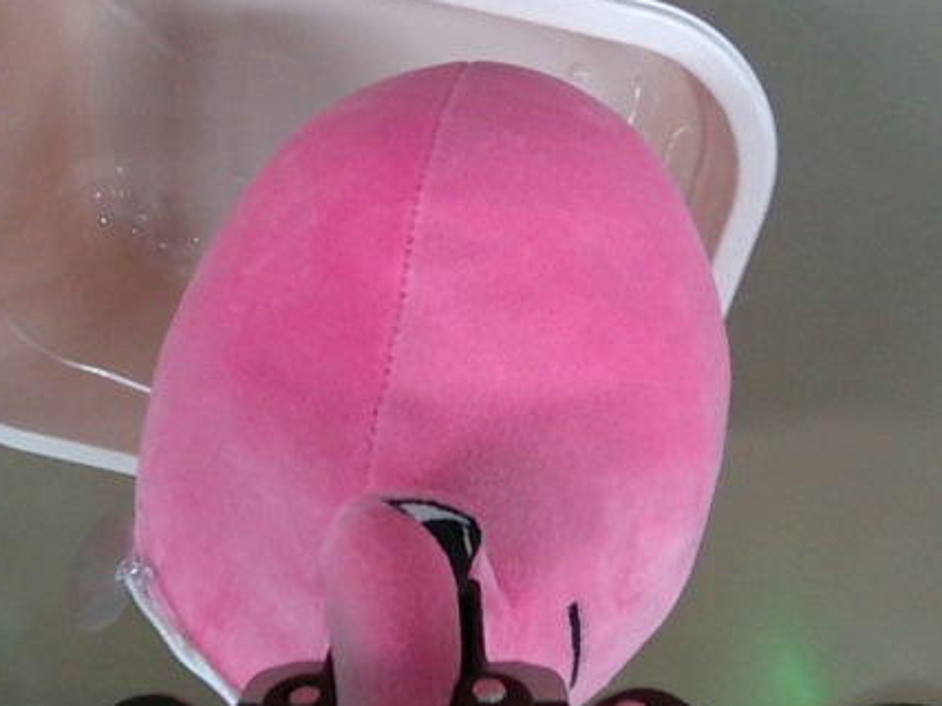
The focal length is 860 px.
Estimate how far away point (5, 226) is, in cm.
40.0
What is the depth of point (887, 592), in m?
0.57
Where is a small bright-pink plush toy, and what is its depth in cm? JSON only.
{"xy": [451, 318], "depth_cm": 17.1}
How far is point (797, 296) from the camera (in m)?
0.46
